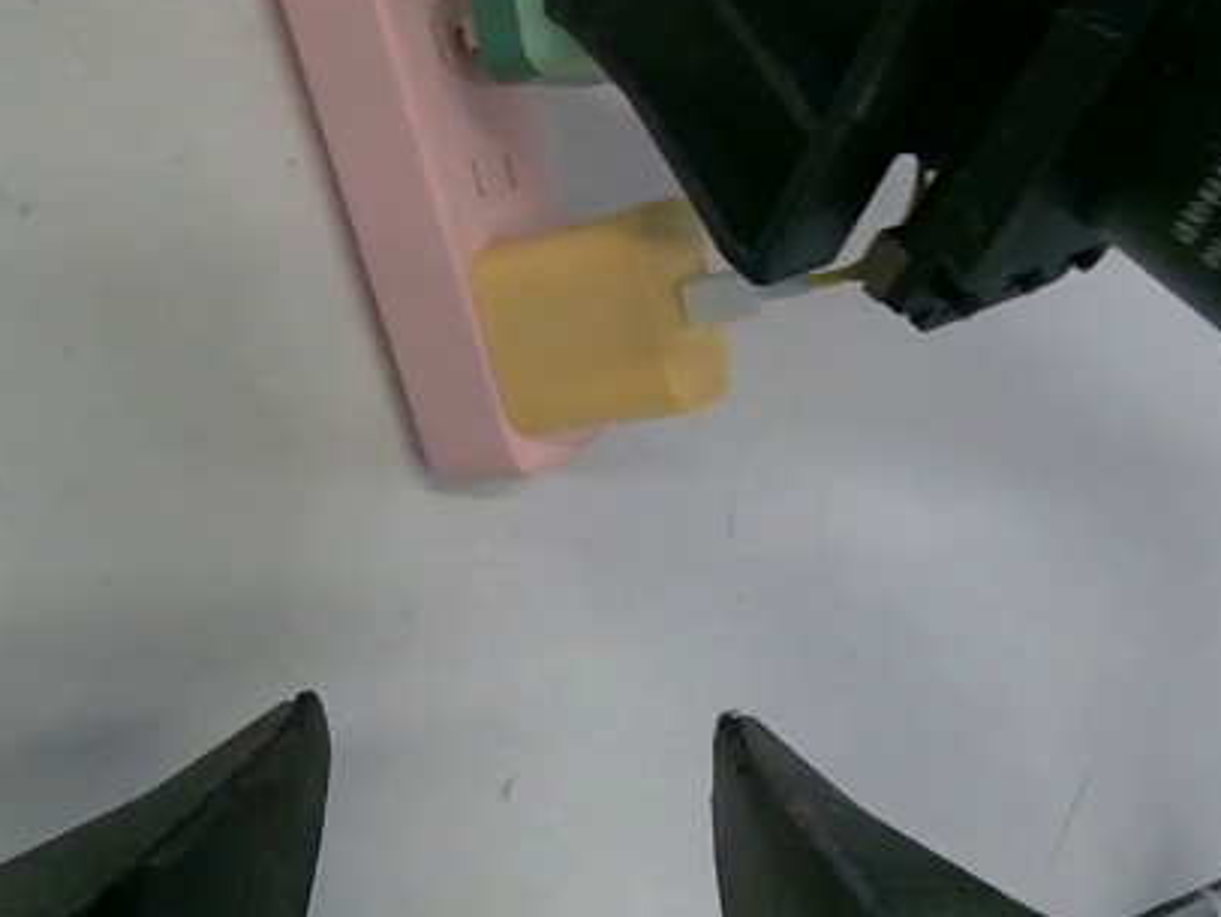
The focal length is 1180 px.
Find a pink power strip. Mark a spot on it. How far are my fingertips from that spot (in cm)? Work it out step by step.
Where the fingertips would meet: pixel (517, 734), depth ~ 14.9 cm
Pink power strip: pixel (443, 178), depth ~ 25.0 cm
Ahead = object depth - fingertip depth = 25.0 - 14.9 = 10.1 cm
Right of the fingertips ~ -2.0 cm
Down from the fingertips ~ -10.6 cm
Total distance = sqrt(ahead**2 + right**2 + down**2) = sqrt(10.1**2 + (-2.0)**2 + (-10.6)**2) = 14.8 cm
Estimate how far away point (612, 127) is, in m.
0.317
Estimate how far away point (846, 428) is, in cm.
39.0
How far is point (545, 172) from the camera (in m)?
0.268
